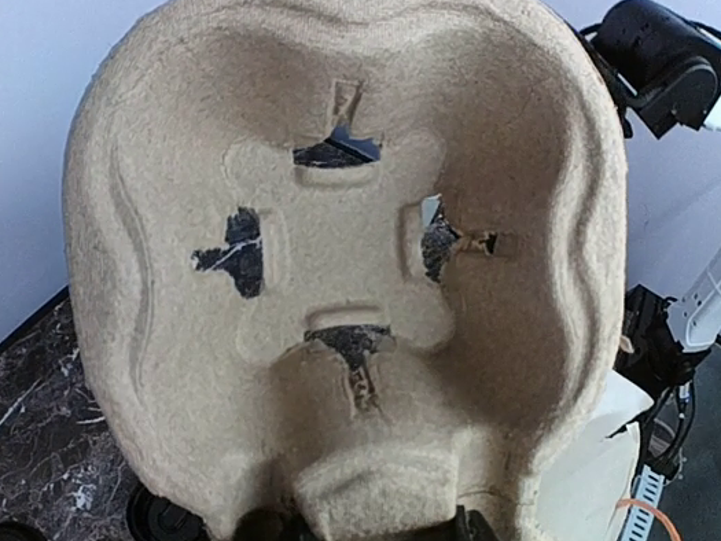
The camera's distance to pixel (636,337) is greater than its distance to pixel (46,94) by 21.9 centimetres.
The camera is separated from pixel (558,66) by 7.5 centimetres.
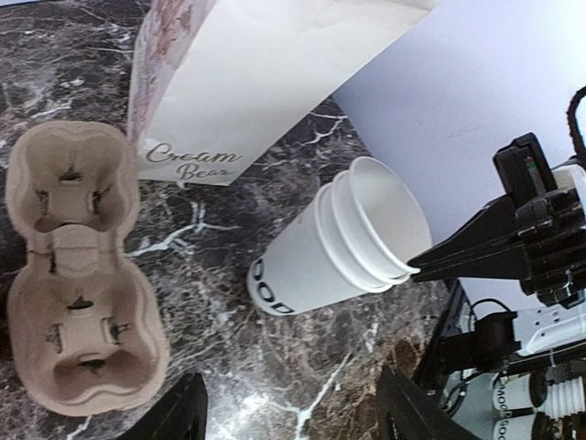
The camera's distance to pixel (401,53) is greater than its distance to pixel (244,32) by 37.8 centimetres.
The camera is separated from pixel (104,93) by 27.9 centimetres.
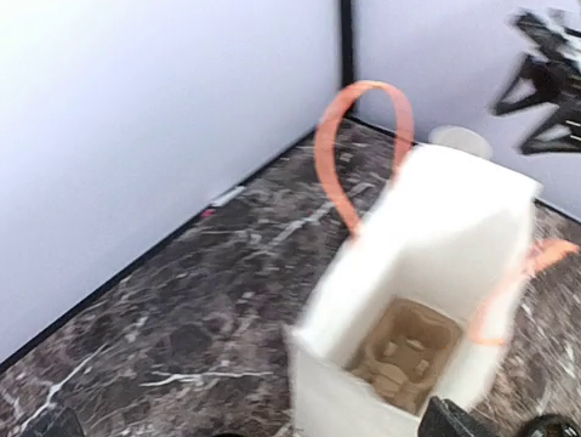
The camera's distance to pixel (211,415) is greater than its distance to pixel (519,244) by 13.7 centimetres.
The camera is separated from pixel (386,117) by 90.2 centimetres.
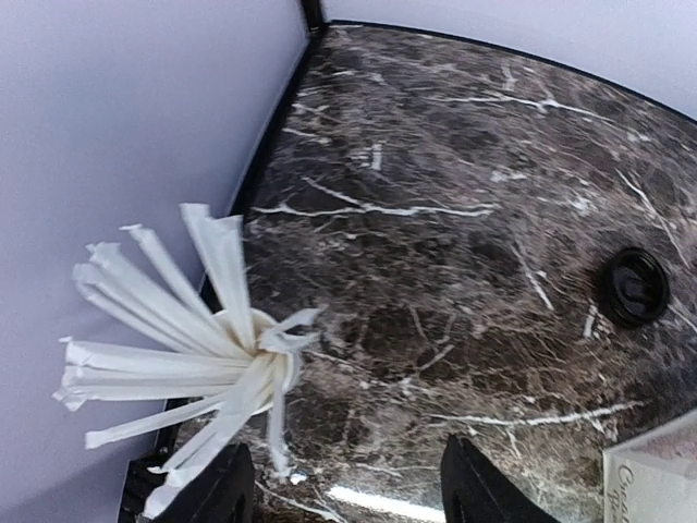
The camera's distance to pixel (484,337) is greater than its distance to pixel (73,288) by 10.5 centimetres.
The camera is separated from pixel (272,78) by 50.6 centimetres.
